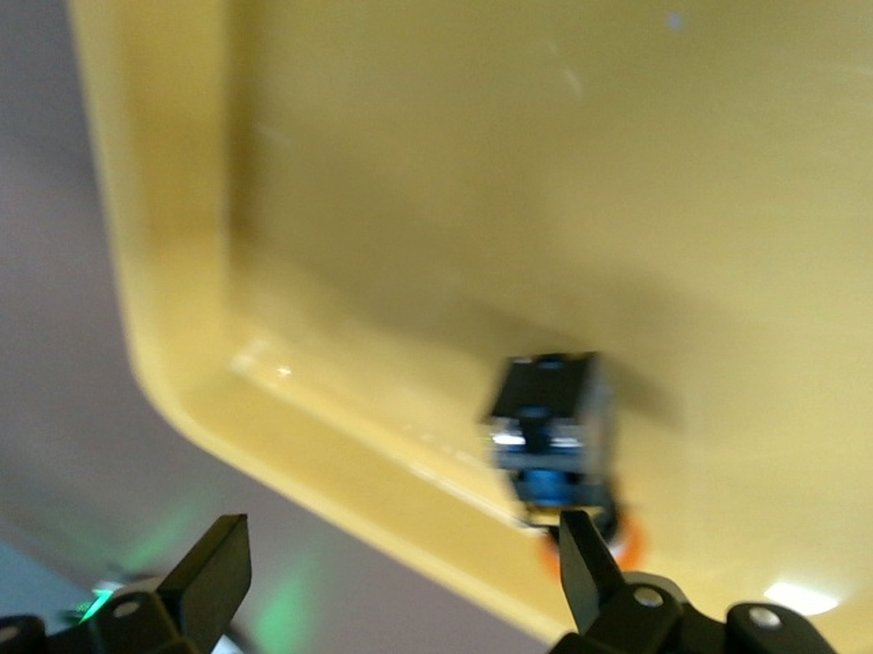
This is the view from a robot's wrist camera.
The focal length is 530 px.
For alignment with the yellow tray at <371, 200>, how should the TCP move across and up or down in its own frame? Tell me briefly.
You'd move 0.4 inches left and 3.9 inches up.
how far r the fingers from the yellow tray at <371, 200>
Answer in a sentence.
Measured from the fingertips, the yellow tray at <371, 200> is 4.0 inches away.
